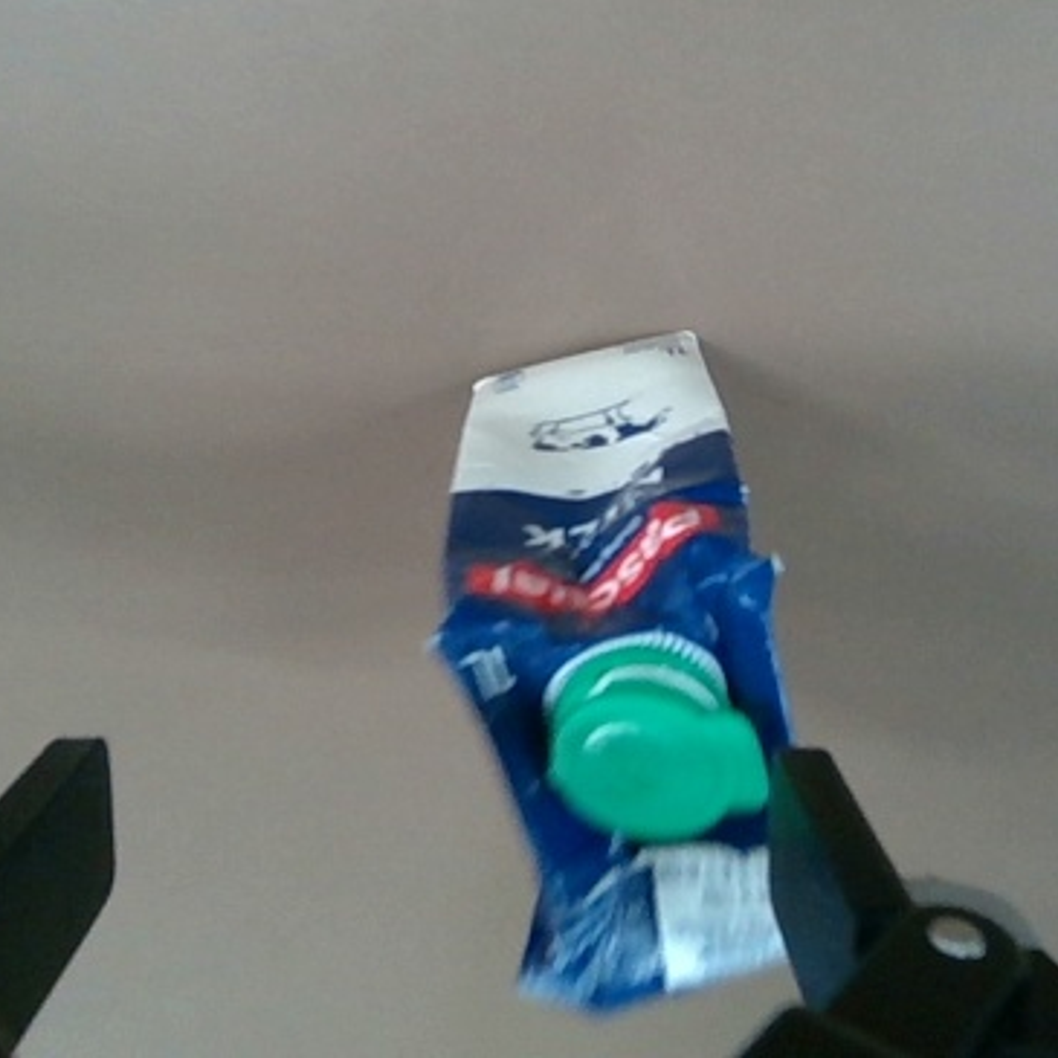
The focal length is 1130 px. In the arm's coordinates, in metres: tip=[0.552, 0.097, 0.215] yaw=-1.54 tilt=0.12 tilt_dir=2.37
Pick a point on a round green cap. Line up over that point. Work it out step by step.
Round green cap: pixel (659, 763)
Going straight down, the gripper lands at: (476, 681)
Offset right in the picture ≈ 0.031 m
Offset up in the picture ≈ -0.008 m
Picture right, in the arm's axes = (cos(yaw), sin(yaw)) = (cos(-1.54), sin(-1.54)) = (0.031, -1.000)
Picture up, in the arm's axes = (-sin(yaw), cos(yaw)) = (1.000, 0.031)
Move = offset right × picture right + offset up × picture up = 0.031 × (0.031, -1.000) + (-0.008) × (1.000, 0.031) = (-0.007, -0.031) m
Target = tip + move = (0.552, 0.097) + (-0.007, -0.031) = (0.545, 0.066) m
Distance to move = √((-0.007)² + (-0.031)²) = 0.032 m
Already lined up (within 0.02 m)? 0.032 ≥ 0.02, so no
